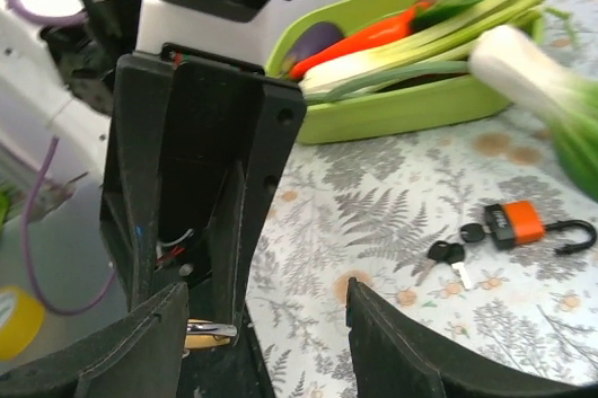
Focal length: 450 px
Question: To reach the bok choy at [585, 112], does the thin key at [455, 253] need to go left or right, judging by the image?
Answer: Right.

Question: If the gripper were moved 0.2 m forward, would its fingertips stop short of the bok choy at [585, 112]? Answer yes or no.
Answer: Yes.

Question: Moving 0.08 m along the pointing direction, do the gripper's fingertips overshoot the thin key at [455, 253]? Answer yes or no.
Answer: No.

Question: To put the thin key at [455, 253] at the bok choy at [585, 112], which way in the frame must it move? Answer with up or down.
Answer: Up.

